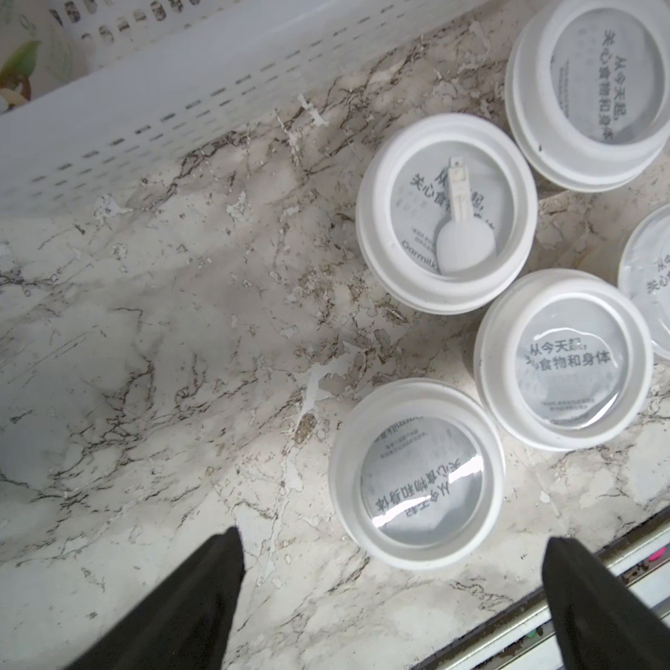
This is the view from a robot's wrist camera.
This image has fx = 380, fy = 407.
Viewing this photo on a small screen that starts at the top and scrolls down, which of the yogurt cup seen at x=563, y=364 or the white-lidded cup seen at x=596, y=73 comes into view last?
The yogurt cup.
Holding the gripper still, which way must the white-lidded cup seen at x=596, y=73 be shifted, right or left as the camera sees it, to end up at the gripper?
Left.
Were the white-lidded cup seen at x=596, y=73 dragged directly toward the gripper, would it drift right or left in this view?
Left.
